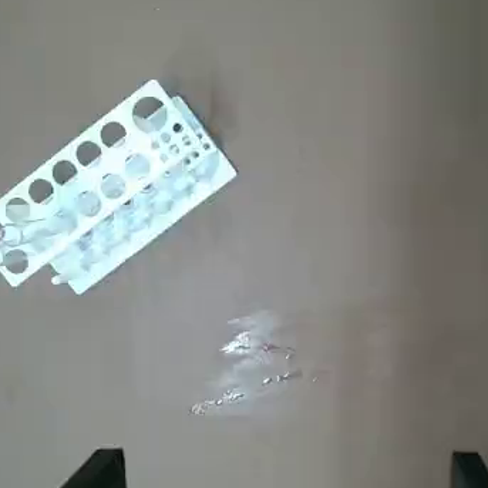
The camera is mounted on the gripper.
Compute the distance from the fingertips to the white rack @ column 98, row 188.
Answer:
approximately 401 mm
